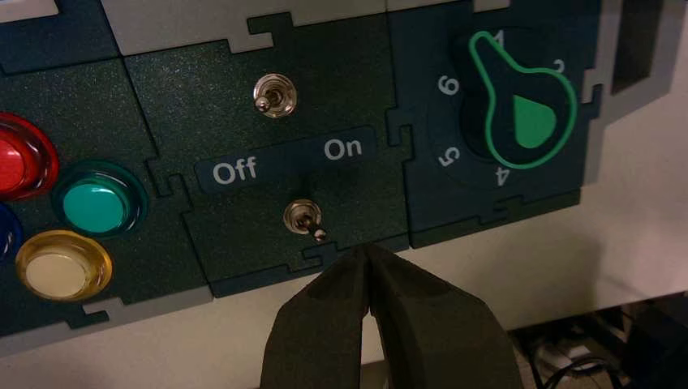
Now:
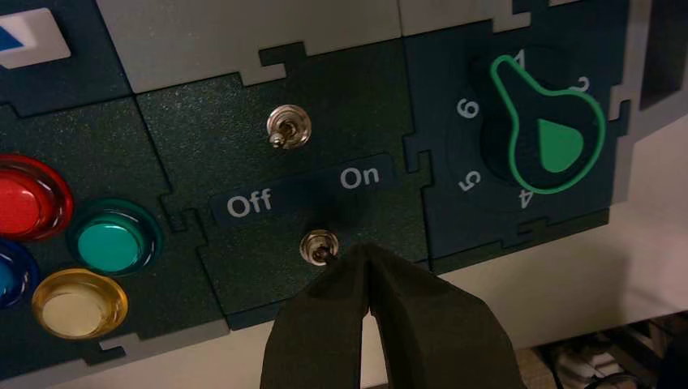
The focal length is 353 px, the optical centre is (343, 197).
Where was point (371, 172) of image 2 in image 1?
[354, 144]
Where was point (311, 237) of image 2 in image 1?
[294, 206]
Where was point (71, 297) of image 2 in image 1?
[56, 257]
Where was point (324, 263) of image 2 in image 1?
[307, 232]
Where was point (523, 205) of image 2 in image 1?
[500, 182]
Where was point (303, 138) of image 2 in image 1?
[289, 108]
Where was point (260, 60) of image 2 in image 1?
[248, 28]
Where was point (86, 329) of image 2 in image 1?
[69, 291]
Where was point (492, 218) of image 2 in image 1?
[469, 194]
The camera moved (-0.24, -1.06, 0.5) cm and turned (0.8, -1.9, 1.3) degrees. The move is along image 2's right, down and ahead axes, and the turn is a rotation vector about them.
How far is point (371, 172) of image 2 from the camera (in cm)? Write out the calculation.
In image 1: (354, 144)
Lens distortion: small
Corrected for the turn = (354, 144) rotated by (-0.8, 1.9, -1.3) degrees = (365, 149)
Parallax in y = 149 - 172 = -23 px
Pixels from centre = 149 - 197 = -48 px
Depth = (focal length * move down - pixels from centre * move ahead) / parallax = (353 * (-1.06) - (-48) * 0.5) / (-23) = (-374.18 - (-24)) / (-23) = -350.18 / (-23) = 15.2 cm
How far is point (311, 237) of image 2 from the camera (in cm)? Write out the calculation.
In image 1: (294, 206)
Lens distortion: small
Corrected for the turn = (294, 206) rotated by (-0.8, 1.9, -1.3) degrees = (306, 212)
Parallax in y = 212 - 237 = -25 px
Pixels from centre = 212 - 197 = 15 px
Depth = (focal length * move down - pixels from centre * move ahead) / parallax = (353 * (-1.06) - 15 * 0.5) / (-25) = (-374.18 - 7.5) / (-25) = -381.68 / (-25) = 15.3 cm
